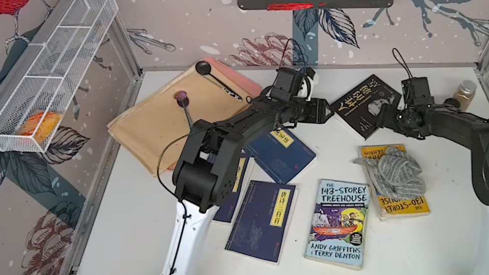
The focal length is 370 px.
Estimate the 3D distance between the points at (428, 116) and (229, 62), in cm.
71.8
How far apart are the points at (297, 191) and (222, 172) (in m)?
0.362
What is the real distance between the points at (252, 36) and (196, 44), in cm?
19.4
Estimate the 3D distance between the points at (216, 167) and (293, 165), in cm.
40.2
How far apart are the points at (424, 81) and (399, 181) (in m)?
0.246
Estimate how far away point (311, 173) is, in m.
0.983
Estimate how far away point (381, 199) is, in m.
0.894
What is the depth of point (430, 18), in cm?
117.0
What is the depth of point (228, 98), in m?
1.143
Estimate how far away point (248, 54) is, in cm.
124.7
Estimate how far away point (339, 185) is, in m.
0.931
